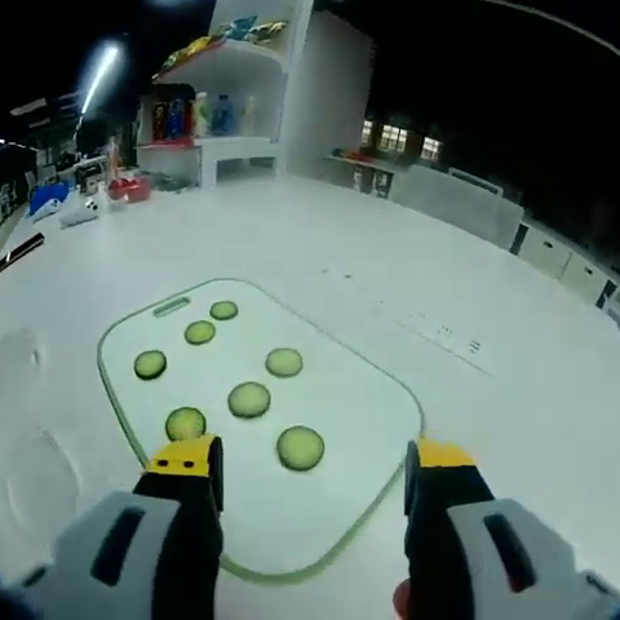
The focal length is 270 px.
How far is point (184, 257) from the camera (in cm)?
37.5
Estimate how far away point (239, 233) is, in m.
0.47
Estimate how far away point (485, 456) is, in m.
0.18
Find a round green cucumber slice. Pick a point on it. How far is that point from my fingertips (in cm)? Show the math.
Where the fingertips would meet: pixel (340, 422), depth ≈ 12.8 cm
Round green cucumber slice: pixel (284, 362), depth ≈ 23.1 cm
Ahead = object depth - fingertip depth = 23.1 - 12.8 = 10.3 cm
Right of the fingertips ≈ -4.0 cm
Down from the fingertips ≈ -1.1 cm
Straight-line distance = √(ahead² + right² + down²) = √(10.3² + (-4.0)² + (-1.1)²) = 11.1 cm
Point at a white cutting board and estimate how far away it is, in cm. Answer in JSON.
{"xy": [284, 517], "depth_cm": 13.1}
